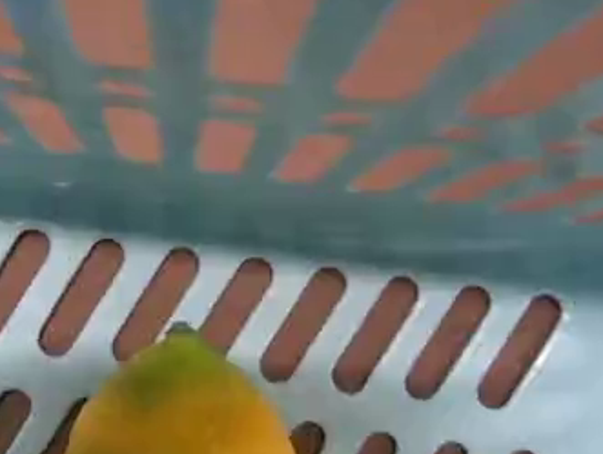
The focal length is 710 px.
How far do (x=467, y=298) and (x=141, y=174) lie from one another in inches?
4.03

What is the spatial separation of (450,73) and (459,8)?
0.065 feet

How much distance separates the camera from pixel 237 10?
86 millimetres

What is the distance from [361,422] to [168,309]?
6.7 centimetres

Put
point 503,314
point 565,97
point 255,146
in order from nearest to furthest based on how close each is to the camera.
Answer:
1. point 565,97
2. point 255,146
3. point 503,314

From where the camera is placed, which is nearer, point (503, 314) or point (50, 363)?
point (50, 363)

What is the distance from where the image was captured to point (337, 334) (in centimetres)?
21.1

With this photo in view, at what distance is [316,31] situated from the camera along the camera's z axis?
9.0 centimetres

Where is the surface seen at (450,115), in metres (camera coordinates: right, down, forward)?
(0.023, -0.017, 0.119)

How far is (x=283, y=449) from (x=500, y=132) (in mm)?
86

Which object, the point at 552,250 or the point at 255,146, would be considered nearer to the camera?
the point at 255,146

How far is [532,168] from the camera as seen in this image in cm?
14.7

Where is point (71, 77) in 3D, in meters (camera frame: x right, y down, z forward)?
(-0.038, -0.025, 0.115)

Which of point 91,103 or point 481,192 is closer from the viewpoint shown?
point 91,103

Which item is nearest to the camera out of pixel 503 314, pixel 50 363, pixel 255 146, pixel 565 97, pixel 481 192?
pixel 565 97

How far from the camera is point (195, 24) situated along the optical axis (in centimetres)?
9.1

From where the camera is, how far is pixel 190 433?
15.3 cm

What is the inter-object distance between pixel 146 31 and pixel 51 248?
12.0 centimetres

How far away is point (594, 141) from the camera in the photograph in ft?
0.411

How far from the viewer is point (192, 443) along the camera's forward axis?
0.500 feet

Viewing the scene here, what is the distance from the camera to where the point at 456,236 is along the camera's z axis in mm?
215

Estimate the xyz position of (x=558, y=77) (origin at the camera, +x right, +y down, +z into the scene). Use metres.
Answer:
(0.032, -0.019, 0.098)

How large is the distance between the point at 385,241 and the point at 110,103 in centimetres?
10.7
